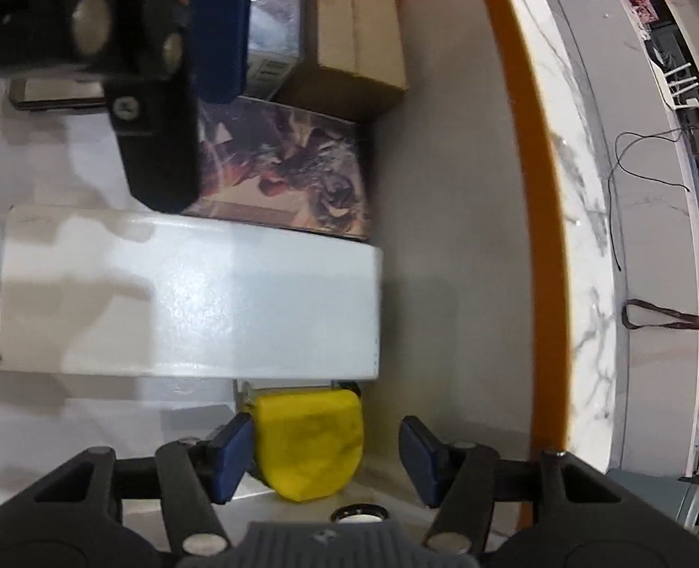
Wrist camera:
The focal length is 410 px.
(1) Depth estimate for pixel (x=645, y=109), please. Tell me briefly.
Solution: Seen from the camera, pixel (x=645, y=109) lies at a depth of 46.7 inches.
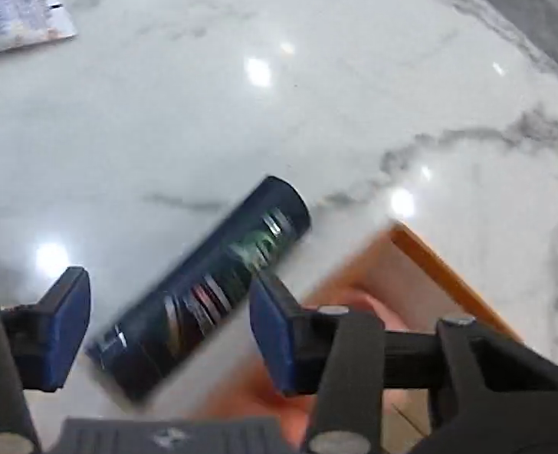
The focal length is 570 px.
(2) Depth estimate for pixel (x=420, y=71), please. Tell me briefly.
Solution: Seen from the camera, pixel (x=420, y=71) lies at a depth of 16.2 inches.
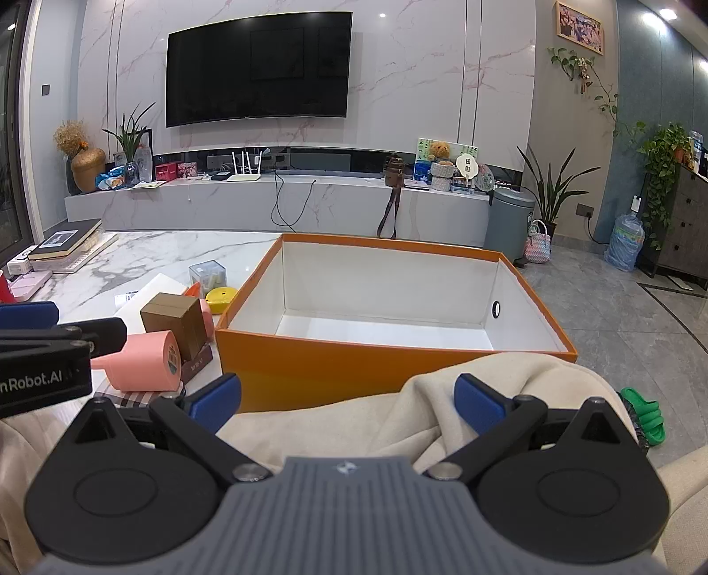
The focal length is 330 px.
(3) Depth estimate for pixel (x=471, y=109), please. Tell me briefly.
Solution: Seen from the camera, pixel (x=471, y=109) lies at a depth of 67.4 inches.
